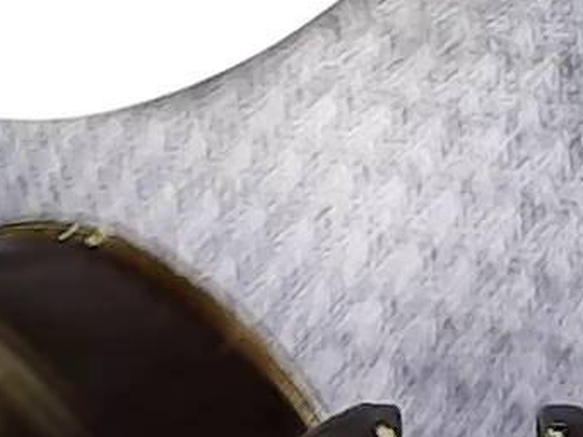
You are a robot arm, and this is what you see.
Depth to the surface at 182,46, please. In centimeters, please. ~14.7 centimeters
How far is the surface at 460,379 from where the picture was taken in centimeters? ~15.5 centimeters
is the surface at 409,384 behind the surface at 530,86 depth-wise yes
